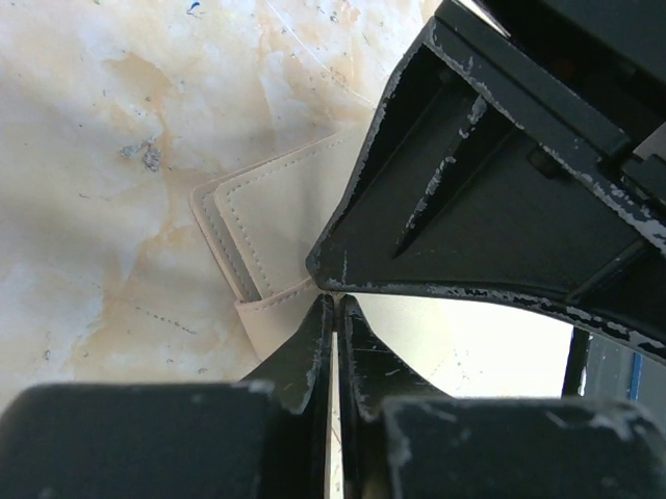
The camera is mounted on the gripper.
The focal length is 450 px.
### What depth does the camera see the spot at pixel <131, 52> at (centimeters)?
14.7

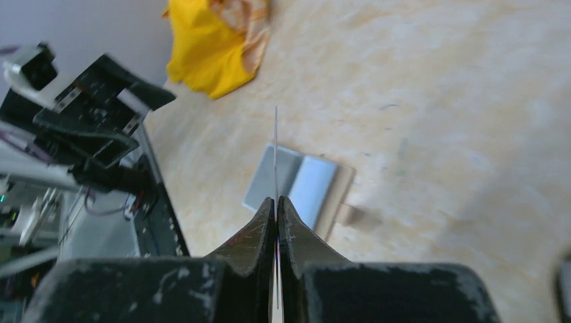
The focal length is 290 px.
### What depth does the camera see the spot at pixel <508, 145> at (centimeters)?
23.7

